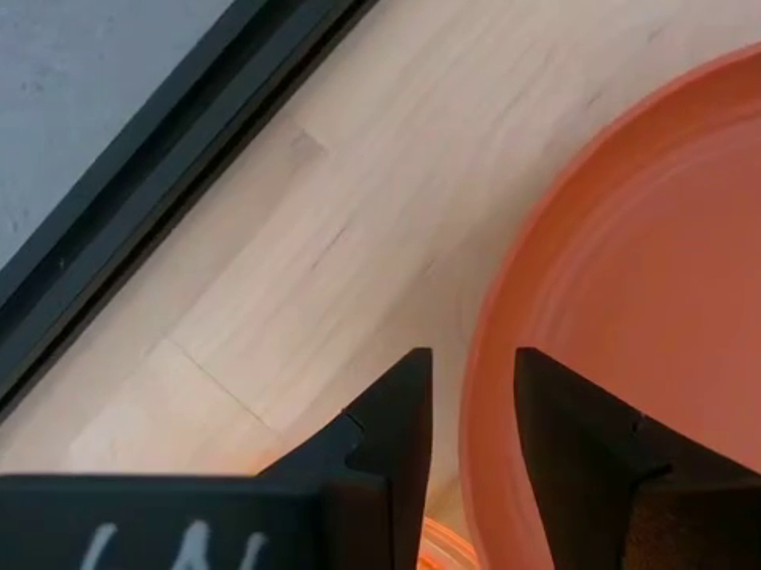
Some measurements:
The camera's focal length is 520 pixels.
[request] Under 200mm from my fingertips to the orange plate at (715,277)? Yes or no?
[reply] yes
